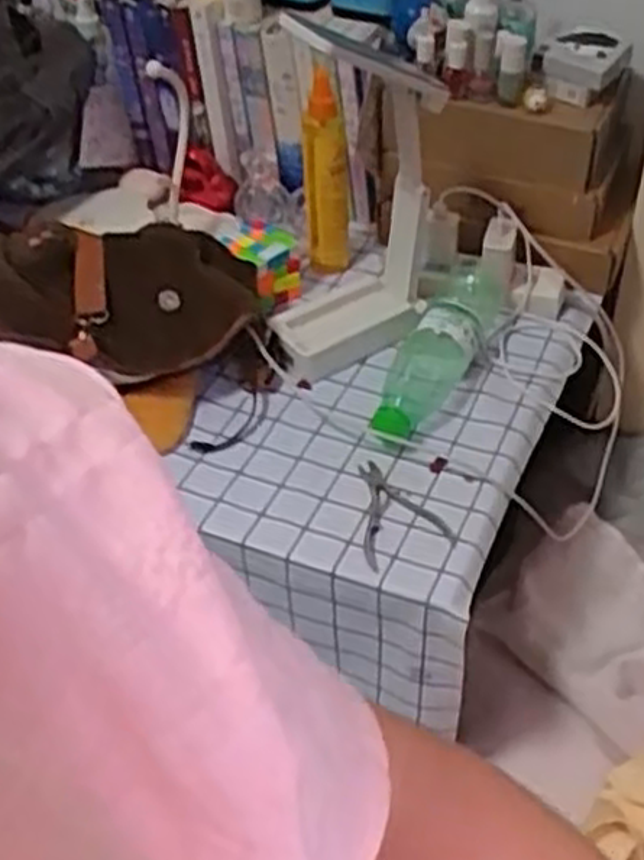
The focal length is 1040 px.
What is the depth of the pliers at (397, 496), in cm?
86.8
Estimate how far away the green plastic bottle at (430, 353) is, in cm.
97.7
